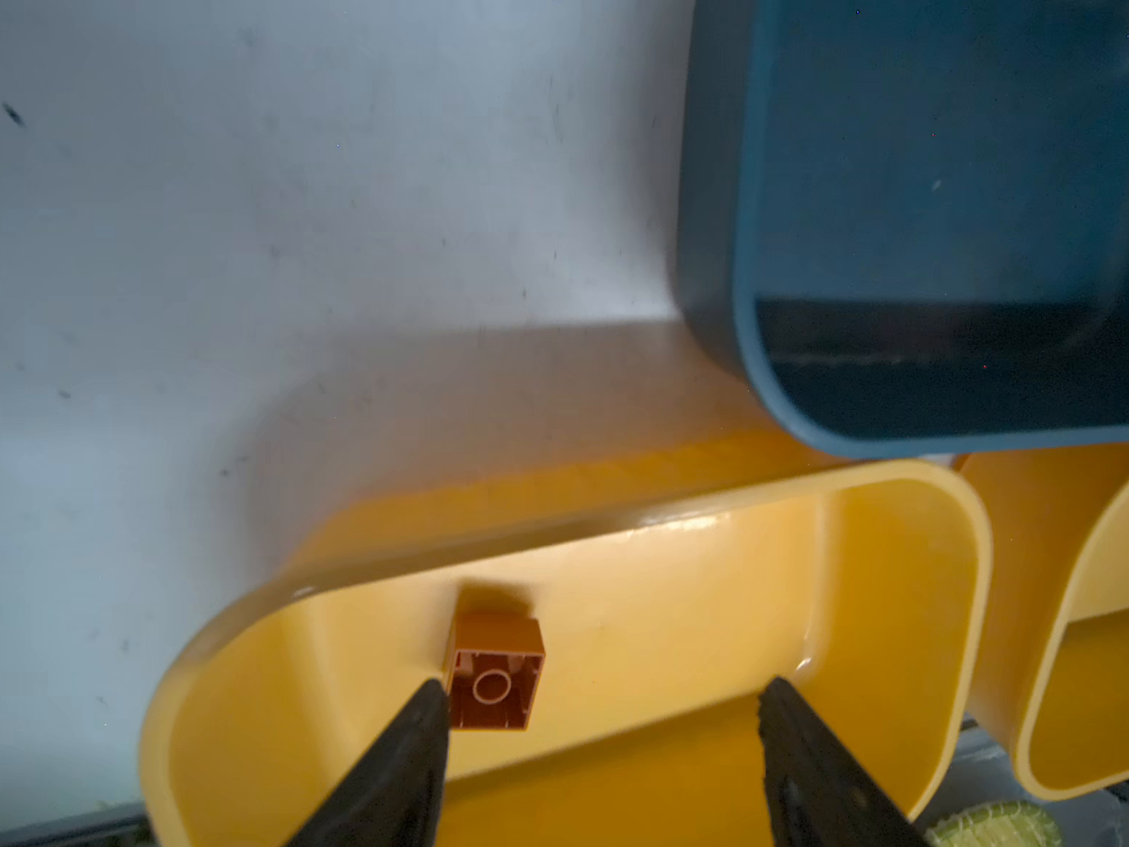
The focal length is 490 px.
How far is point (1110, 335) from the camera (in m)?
0.224
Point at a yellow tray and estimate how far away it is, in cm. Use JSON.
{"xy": [707, 569], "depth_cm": 21.3}
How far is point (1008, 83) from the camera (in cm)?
18.9
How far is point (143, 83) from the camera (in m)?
0.127
